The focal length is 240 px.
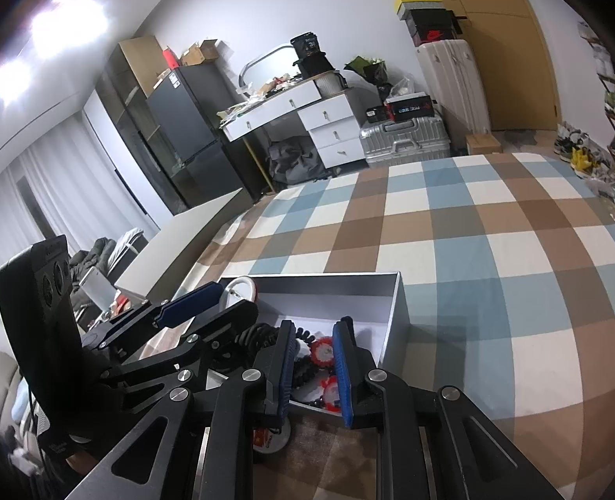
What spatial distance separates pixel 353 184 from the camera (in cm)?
44.0

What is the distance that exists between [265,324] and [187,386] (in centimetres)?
11.4

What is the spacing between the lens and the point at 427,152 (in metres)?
1.08

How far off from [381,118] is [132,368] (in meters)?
1.43

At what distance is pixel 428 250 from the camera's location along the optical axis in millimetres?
236

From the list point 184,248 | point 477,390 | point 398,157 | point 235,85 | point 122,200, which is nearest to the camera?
point 477,390

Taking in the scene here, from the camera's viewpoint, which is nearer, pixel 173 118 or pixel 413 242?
pixel 413 242

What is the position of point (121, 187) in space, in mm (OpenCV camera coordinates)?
(-2506, -887, 2475)

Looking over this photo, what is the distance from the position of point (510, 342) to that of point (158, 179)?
9.745ft

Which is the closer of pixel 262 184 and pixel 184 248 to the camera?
pixel 184 248

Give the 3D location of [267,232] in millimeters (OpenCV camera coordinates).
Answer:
(-72, -31, 431)

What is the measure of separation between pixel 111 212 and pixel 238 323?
11.302 ft

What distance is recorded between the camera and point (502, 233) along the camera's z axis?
0.20 m

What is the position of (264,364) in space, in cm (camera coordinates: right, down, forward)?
(-1.7, 4.4, 8.5)

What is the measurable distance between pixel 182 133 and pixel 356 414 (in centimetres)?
221.7

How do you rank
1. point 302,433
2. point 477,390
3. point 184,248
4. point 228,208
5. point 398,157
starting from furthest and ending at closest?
point 398,157
point 228,208
point 184,248
point 302,433
point 477,390

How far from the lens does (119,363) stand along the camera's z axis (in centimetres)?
11.6

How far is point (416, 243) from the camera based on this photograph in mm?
252

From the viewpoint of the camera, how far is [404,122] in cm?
104.1

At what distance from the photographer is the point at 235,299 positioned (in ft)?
0.56

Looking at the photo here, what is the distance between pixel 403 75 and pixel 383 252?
1.74m

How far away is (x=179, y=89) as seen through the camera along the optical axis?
1.39m

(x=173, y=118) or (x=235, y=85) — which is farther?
(x=235, y=85)
